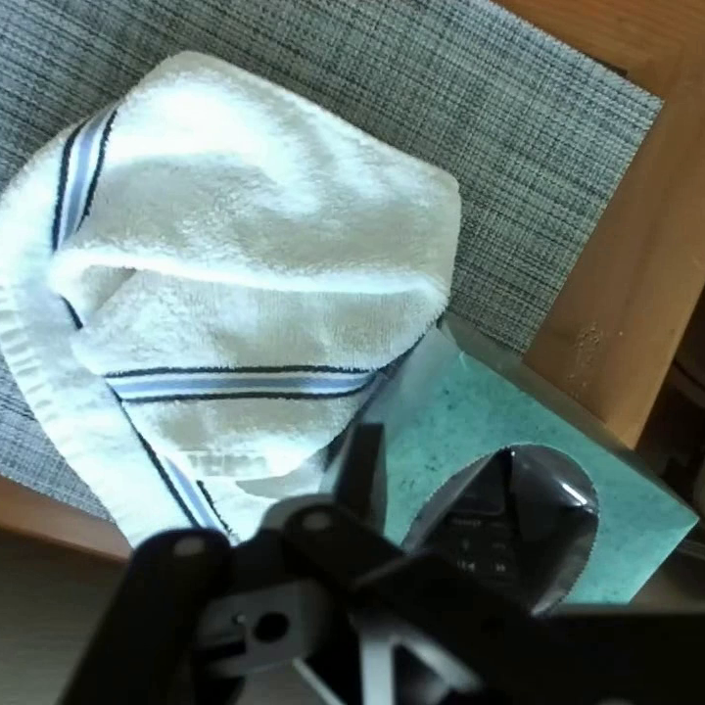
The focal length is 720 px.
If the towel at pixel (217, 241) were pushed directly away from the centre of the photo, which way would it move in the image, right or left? left
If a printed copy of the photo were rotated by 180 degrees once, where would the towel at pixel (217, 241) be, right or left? right
